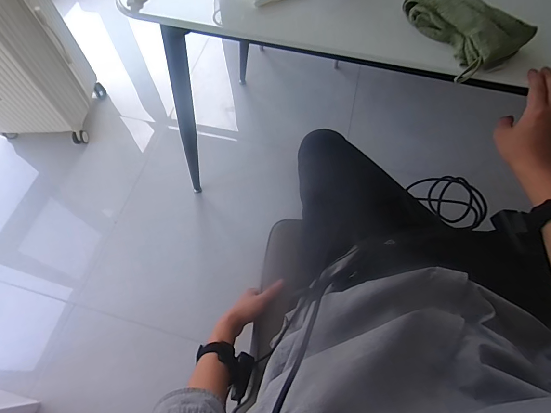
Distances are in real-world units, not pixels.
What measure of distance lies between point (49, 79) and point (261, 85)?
2.921 ft

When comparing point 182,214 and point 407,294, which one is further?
point 182,214

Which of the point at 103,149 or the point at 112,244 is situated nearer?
the point at 112,244

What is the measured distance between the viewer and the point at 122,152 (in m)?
1.530

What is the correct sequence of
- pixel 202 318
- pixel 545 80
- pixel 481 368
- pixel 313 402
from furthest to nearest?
pixel 202 318
pixel 545 80
pixel 481 368
pixel 313 402

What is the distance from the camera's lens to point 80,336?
1082 millimetres

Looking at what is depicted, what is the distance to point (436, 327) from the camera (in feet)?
1.165

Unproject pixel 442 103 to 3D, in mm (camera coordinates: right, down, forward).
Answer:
(733, -458, 1466)

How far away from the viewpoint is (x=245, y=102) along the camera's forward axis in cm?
156.1

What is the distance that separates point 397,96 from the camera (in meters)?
1.623

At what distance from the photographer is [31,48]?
1020 millimetres

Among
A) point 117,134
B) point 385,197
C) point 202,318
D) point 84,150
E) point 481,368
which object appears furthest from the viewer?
point 117,134

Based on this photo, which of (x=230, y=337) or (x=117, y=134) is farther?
(x=117, y=134)

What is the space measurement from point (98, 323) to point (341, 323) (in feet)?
3.338

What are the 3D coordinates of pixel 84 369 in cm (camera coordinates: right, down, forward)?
(-63.9, 54.1, 106.2)

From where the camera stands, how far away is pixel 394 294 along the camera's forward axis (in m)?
0.430

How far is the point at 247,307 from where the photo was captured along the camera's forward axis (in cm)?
63.6

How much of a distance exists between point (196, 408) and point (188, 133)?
0.748 meters

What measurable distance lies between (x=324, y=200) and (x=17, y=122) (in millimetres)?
1403

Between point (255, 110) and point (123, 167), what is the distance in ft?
2.295

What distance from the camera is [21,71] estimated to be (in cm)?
103.4

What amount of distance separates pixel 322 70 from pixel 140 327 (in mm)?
1362

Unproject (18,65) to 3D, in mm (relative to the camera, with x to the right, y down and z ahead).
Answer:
(-864, -473, 1013)
